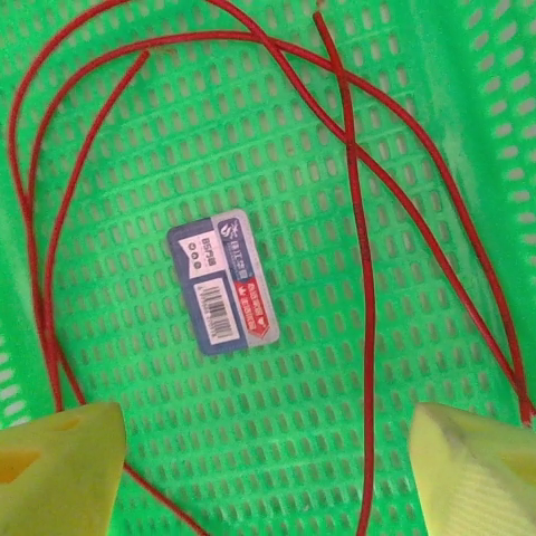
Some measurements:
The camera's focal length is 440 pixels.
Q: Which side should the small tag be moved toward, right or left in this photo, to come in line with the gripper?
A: right
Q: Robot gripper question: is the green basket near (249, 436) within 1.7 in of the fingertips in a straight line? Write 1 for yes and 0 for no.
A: 0
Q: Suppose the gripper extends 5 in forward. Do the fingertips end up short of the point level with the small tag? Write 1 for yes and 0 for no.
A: 0
